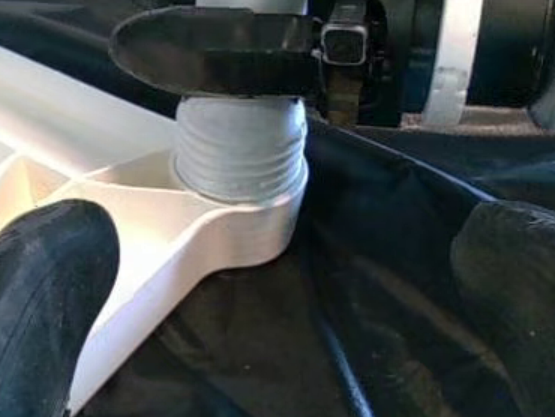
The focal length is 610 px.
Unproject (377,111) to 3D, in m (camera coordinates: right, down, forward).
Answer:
(0.029, -0.029, 0.181)

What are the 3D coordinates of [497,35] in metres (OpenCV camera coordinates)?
(0.060, -0.047, 0.168)

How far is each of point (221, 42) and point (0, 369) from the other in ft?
0.43

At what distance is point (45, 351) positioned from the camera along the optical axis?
0.07m

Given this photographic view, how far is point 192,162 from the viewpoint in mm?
216

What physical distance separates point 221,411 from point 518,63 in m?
0.14

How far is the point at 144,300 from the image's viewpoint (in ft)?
0.63

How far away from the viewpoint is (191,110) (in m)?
0.20

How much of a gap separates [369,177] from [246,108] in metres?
0.08

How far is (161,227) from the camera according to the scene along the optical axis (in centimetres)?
21.8

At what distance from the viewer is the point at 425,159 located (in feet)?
0.93

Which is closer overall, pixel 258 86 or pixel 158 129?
pixel 258 86

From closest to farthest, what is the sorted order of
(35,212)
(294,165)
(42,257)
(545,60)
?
(42,257) < (35,212) < (545,60) < (294,165)

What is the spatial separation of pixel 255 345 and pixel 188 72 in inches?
3.73

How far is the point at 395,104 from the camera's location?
0.582 ft

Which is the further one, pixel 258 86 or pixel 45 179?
pixel 45 179

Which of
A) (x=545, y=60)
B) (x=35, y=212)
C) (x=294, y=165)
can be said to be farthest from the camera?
(x=294, y=165)

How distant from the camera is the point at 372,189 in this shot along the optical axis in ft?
0.85

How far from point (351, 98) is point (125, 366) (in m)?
0.11

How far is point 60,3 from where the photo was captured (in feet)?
1.21

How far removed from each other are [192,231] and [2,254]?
0.432ft

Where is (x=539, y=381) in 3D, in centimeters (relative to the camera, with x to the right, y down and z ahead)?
(3.3, 2.2, 8.1)

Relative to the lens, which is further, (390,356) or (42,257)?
(390,356)
